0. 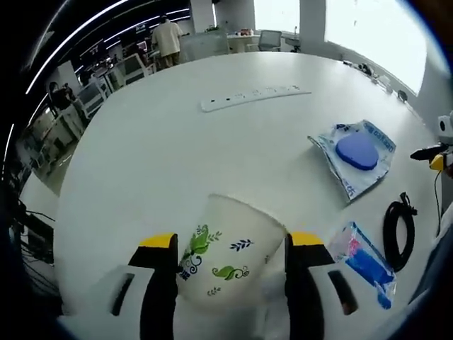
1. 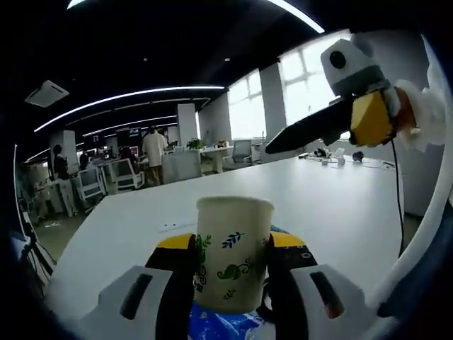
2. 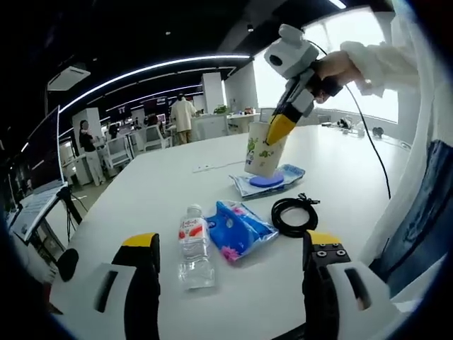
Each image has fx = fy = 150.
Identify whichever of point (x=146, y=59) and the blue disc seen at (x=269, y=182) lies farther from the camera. point (x=146, y=59)
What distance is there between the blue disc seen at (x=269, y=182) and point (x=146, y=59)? about 173.1 in
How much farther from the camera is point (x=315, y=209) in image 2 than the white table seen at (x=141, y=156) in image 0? 3.0 in
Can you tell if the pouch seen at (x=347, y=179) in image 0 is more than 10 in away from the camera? no
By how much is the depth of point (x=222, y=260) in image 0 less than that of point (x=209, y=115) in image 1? 233.6 in
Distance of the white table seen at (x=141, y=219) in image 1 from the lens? about 20.3 in
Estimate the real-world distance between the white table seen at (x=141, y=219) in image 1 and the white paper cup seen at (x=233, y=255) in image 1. about 23.6 in
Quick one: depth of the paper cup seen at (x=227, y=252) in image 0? about 3.3 in
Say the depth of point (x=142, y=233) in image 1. about 16.7 in
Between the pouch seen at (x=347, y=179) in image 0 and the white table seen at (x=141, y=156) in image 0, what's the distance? about 12.5 in
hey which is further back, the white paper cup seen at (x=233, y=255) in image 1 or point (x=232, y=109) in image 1 point (x=232, y=109) in image 1
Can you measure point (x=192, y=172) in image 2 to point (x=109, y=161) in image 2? about 110.2 in
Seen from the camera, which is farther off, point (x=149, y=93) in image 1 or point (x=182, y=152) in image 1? point (x=149, y=93) in image 1
